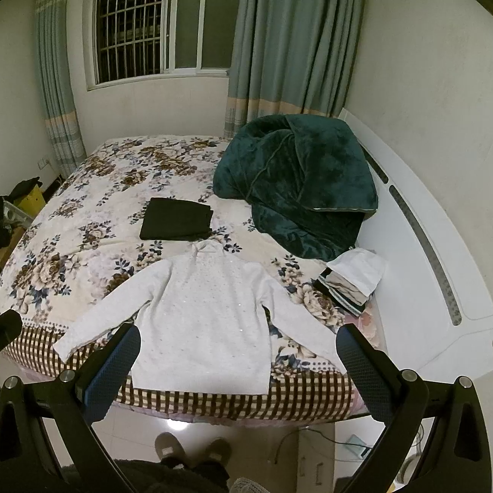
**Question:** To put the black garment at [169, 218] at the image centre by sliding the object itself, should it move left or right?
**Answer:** Right

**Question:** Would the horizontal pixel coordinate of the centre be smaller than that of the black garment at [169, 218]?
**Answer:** No

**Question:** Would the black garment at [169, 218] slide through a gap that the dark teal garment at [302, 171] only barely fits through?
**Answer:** Yes

